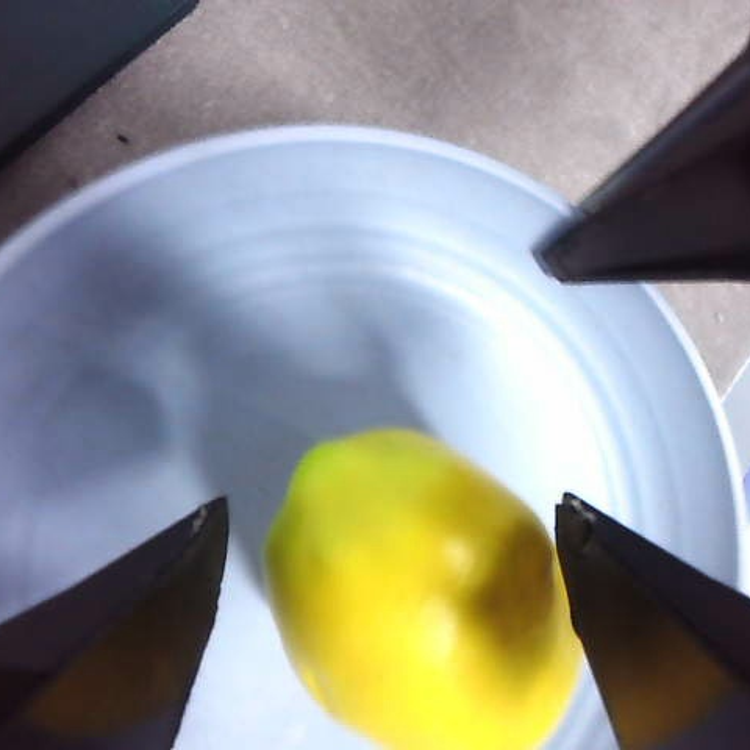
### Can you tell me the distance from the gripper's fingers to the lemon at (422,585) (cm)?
The lemon at (422,585) is 1.5 centimeters away.

